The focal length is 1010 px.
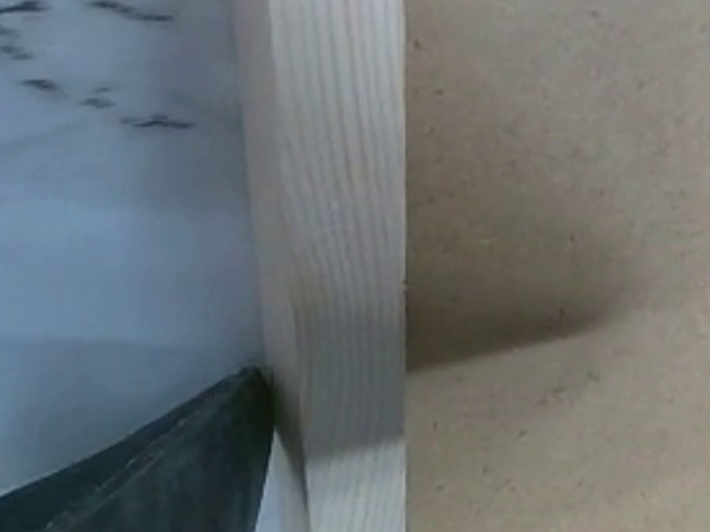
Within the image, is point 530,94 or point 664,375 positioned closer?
point 530,94

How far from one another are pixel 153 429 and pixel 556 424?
0.270 feet

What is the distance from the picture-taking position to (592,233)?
0.159m

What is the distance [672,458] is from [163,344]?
105mm

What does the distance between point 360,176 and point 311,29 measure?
19 millimetres

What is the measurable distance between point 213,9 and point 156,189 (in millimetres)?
25

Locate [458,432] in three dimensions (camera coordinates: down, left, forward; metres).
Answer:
(0.028, -0.018, 0.172)

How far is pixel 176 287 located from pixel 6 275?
0.021 metres

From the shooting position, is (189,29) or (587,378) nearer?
(189,29)

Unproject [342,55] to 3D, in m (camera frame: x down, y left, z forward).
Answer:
(-0.023, 0.001, 0.115)

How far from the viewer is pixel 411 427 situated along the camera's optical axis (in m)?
0.168

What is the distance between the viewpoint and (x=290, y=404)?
144 millimetres

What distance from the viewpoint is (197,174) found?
0.135m

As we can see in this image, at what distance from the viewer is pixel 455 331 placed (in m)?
0.160

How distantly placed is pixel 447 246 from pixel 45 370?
5.7 cm

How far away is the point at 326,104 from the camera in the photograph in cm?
11.7

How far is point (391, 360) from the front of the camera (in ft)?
0.455

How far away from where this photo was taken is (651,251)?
164 millimetres

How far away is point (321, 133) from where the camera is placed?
119 millimetres

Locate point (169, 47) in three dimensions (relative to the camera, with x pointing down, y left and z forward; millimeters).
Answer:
(-26, 21, 125)
